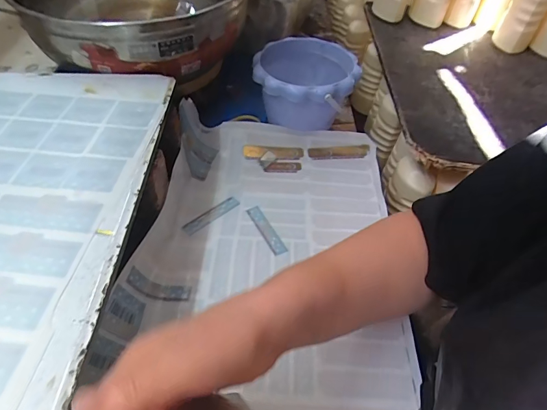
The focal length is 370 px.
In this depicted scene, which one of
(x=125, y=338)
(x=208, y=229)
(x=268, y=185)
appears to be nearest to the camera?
(x=125, y=338)

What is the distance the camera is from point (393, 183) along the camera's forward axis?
0.706m

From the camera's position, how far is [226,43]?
519 millimetres

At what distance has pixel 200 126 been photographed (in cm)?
57.7

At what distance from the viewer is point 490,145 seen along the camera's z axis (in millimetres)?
603

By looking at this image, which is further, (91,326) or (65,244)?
(65,244)

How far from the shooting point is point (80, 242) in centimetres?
30.9

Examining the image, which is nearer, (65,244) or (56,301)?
(56,301)

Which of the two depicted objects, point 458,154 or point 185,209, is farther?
point 458,154

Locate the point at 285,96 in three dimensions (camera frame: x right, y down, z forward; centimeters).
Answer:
(1.7, -14.6, 50.1)

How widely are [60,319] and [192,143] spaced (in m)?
0.328

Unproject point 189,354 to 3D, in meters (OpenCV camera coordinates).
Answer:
(-0.045, 0.081, 0.201)

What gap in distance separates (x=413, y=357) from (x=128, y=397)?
292mm

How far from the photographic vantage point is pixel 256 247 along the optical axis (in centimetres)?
46.5

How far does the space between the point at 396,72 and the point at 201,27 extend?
1.388 ft

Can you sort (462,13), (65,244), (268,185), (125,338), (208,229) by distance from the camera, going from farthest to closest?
1. (462,13)
2. (268,185)
3. (208,229)
4. (125,338)
5. (65,244)

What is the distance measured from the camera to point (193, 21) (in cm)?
43.2

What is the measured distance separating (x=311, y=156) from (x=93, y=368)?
1.315ft

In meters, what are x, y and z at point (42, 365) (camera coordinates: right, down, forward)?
(-0.153, 0.107, 0.248)

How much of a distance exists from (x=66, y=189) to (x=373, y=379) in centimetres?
34.7

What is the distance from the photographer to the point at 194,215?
49.1 cm

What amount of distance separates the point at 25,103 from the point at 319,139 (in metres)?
0.391

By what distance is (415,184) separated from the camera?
65.8cm
